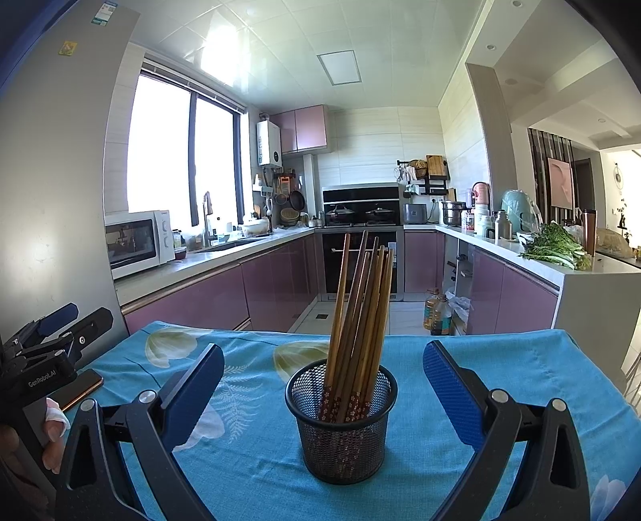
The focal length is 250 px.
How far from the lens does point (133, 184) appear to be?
1098mm

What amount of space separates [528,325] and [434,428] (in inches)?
26.64

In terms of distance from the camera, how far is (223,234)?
1804 millimetres

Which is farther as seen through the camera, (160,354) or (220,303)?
(220,303)

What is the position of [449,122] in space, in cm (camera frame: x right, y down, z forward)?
(134.7, -163.5, 196.5)

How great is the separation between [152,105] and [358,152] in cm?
224.6

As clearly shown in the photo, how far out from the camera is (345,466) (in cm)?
15.9

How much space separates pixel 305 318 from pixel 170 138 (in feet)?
6.283

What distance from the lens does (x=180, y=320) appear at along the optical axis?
786 millimetres

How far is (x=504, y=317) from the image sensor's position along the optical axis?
0.790 metres

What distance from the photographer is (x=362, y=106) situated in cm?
239.3

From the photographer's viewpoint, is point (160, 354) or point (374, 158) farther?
point (374, 158)

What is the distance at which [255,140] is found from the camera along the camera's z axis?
7.433ft

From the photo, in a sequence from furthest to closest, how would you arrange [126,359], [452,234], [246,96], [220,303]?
[246,96]
[452,234]
[220,303]
[126,359]

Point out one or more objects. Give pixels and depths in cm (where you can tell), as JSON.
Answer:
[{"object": "black wire-mesh cup", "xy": [342, 428]}, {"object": "bright blue cloth", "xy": [500, 368], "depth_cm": 27.4}, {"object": "phone", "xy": [81, 388]}]

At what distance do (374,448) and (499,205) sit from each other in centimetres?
184.8

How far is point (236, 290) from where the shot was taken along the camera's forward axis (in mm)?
1180

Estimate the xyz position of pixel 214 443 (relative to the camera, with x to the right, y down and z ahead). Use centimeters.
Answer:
(-11.9, 18.5, 20.9)
